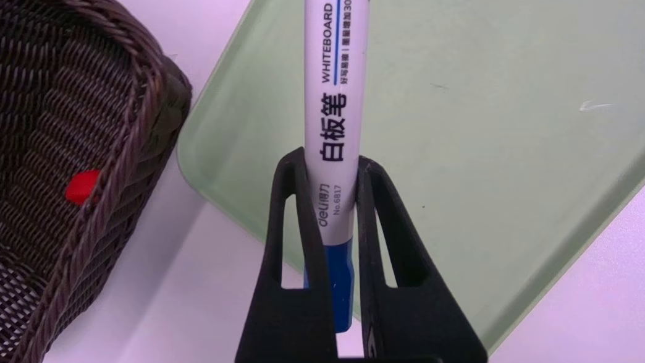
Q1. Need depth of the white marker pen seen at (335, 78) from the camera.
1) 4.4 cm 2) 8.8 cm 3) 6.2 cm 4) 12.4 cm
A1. 2) 8.8 cm

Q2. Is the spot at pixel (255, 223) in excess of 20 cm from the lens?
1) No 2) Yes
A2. 2) Yes

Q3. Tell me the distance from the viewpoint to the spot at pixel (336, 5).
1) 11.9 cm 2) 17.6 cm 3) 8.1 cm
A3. 3) 8.1 cm

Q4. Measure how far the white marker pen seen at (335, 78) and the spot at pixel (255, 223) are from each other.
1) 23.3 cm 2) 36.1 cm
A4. 1) 23.3 cm

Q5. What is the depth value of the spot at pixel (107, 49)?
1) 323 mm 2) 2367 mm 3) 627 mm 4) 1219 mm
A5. 1) 323 mm

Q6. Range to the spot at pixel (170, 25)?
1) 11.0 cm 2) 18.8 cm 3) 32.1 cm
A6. 3) 32.1 cm

